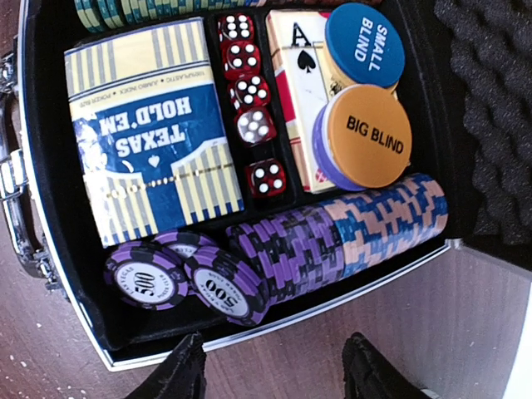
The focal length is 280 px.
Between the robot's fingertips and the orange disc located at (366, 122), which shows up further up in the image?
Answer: the orange disc located at (366, 122)
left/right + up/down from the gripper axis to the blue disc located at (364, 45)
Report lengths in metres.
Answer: 0.046 right, 0.108 up
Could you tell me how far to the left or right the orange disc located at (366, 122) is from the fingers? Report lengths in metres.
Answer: 0.043 right
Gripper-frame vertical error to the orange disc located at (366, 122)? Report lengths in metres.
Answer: 0.070 up
